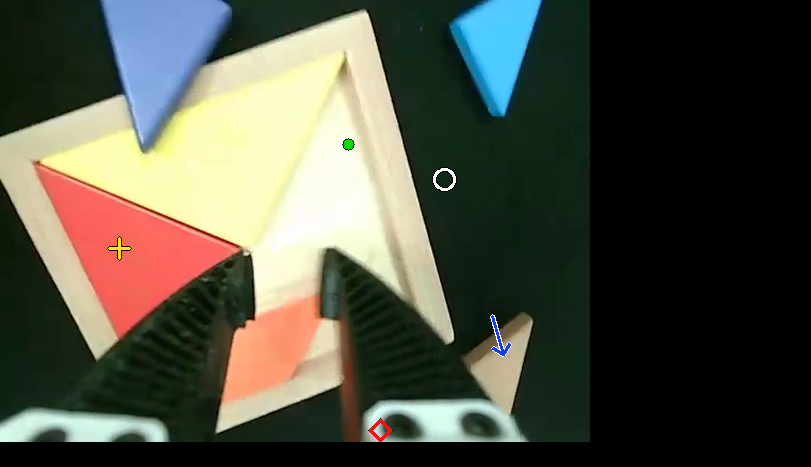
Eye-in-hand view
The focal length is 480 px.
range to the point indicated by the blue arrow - 194 millimeters
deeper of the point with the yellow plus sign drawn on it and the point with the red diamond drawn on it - The point with the yellow plus sign drawn on it
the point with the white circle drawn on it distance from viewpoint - 178 millimeters
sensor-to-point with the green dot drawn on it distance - 168 millimeters
